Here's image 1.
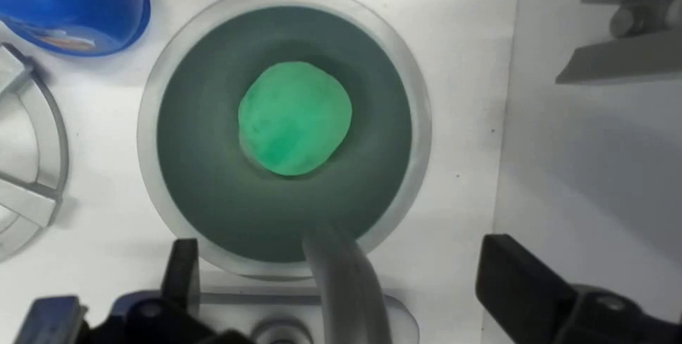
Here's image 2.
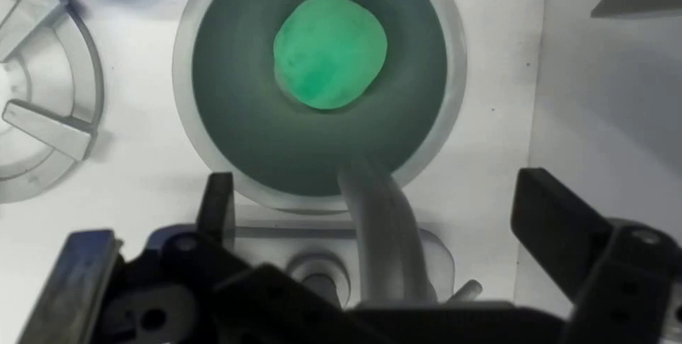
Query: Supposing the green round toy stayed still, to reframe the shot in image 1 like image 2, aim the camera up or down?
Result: Down
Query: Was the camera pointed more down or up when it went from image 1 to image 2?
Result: Down
